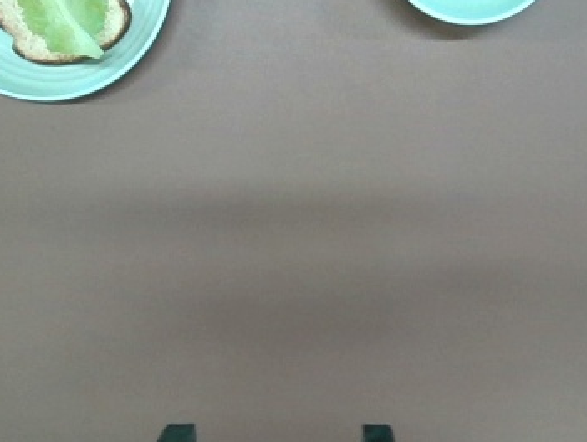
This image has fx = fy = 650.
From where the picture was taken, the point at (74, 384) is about 56.5 cm away.
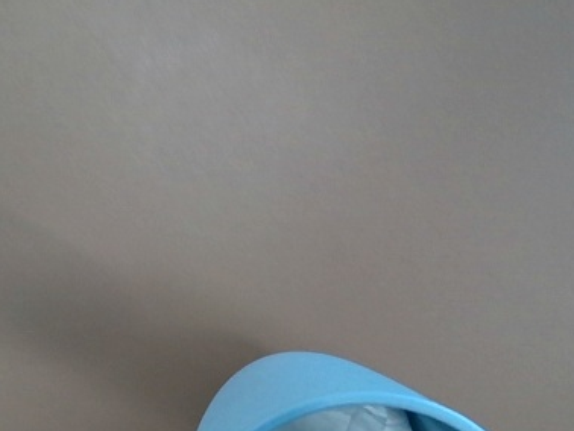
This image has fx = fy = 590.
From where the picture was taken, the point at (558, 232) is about 34.8 cm away.
